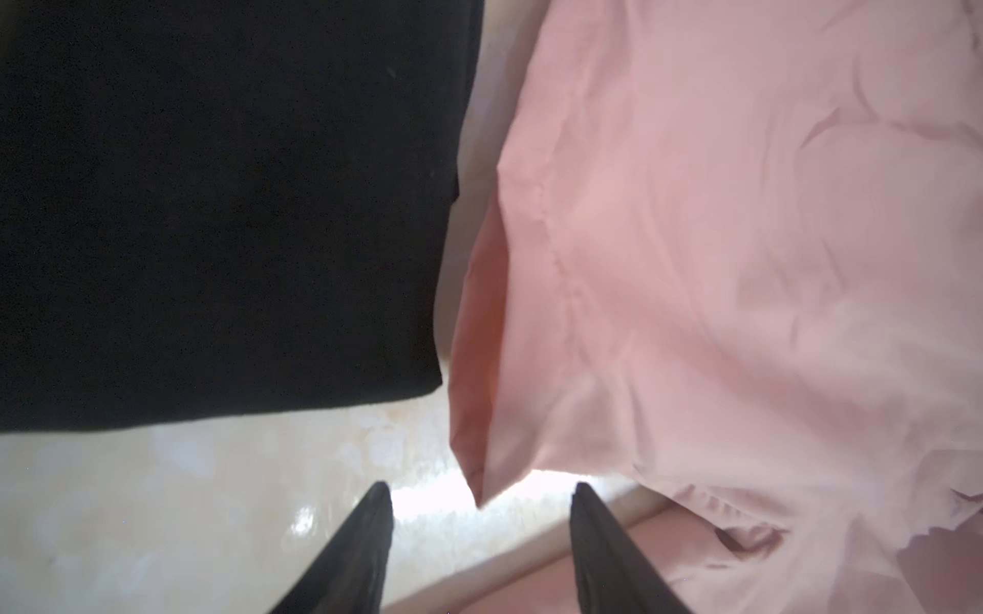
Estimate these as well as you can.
If the left and right halves of the photo were swapped, would the part of the shorts at 718,266 end up in the left half?
=> Yes
Would a person facing the camera need to reach to their right to get the shorts at 718,266?
=> No
